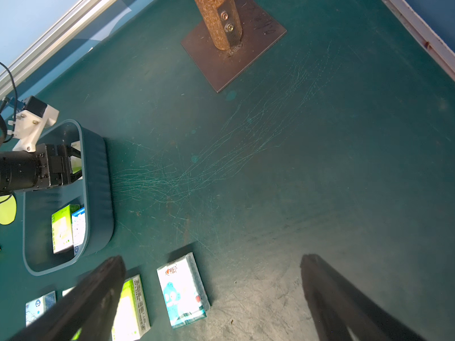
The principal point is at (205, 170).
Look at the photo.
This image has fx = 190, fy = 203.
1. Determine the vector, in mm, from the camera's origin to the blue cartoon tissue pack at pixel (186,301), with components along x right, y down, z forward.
-29, 177, 261
